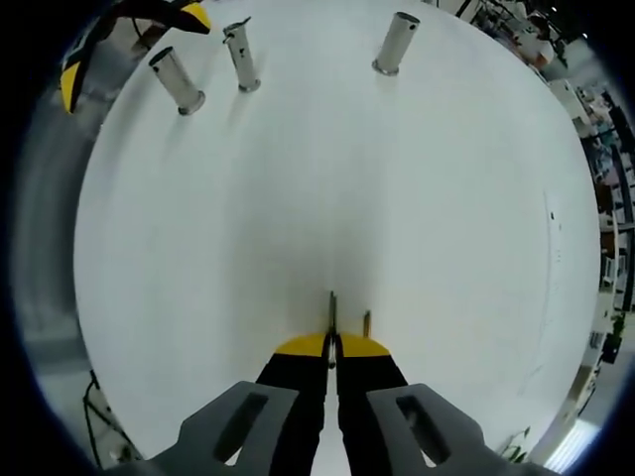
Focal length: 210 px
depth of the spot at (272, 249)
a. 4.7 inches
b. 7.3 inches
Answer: a. 4.7 inches
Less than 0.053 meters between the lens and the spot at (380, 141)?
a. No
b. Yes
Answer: a. No
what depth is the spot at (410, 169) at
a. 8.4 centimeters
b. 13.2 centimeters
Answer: b. 13.2 centimeters
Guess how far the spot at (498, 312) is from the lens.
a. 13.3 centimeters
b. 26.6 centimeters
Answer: a. 13.3 centimeters
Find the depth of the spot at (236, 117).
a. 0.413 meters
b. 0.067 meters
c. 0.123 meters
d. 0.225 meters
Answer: c. 0.123 meters
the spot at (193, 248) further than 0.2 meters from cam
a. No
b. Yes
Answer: a. No
